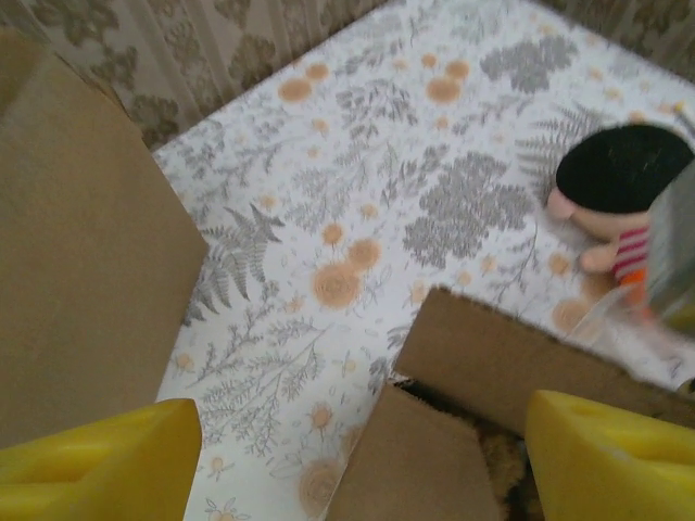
Q: camera fixed. does the plush toy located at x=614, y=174 move left or right to get centred horizontally?
A: left
Q: right or left: where does the plush toy have to go to get to the box located at x=102, y=249?
A: left
